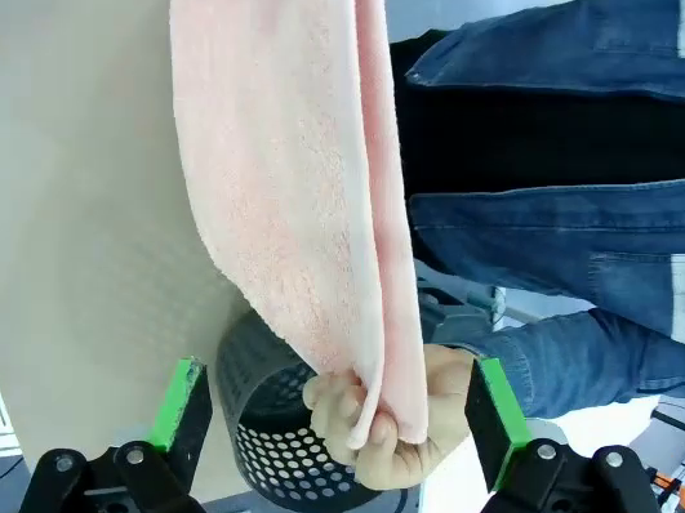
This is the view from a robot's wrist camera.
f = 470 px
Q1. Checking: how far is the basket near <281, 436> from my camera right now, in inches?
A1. about 25.0 inches

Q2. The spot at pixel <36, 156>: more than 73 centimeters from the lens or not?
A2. nope

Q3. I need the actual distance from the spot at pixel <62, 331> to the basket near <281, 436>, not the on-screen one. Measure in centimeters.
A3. about 33.6 centimeters

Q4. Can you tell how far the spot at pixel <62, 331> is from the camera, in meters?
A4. about 0.515 meters

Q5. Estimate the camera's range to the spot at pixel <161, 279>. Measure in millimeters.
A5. about 567 millimeters

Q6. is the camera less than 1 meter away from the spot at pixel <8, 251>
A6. yep

